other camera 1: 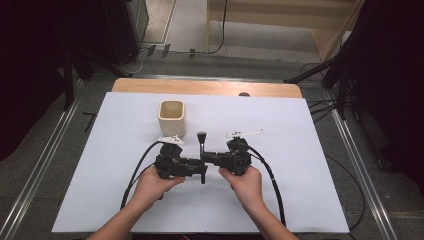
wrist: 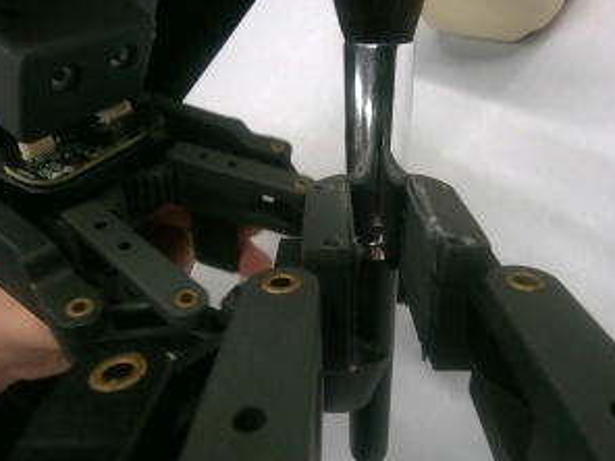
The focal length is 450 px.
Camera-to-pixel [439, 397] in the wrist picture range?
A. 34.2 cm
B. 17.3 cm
B.
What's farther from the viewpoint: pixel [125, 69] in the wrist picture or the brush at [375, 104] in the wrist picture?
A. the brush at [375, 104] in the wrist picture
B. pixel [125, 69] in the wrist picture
B.
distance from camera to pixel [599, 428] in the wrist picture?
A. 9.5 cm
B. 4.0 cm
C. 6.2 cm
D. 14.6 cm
B.
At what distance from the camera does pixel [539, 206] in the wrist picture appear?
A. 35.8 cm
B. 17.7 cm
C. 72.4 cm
B.
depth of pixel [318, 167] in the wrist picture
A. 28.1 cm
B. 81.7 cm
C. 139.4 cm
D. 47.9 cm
A.
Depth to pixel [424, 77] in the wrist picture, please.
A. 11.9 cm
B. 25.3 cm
B.
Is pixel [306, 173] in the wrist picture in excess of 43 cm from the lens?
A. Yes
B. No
B.
